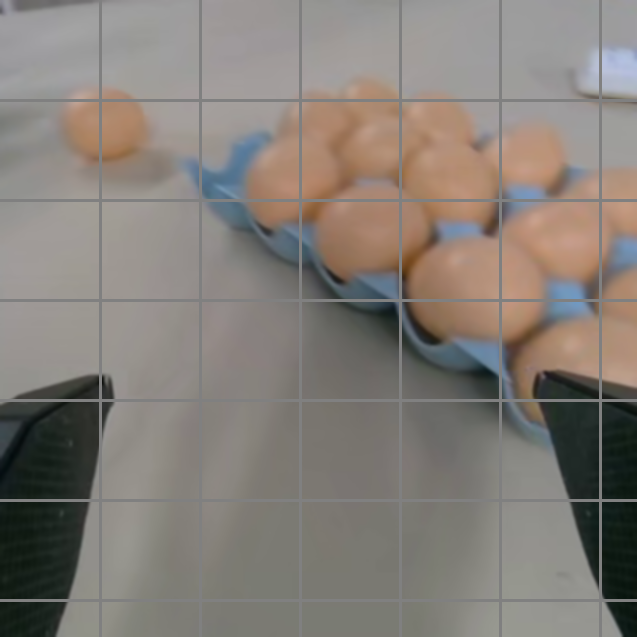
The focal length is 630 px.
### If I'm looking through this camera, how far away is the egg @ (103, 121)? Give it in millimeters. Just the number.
371

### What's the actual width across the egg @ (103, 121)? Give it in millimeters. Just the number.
50

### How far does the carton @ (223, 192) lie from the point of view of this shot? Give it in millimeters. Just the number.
321

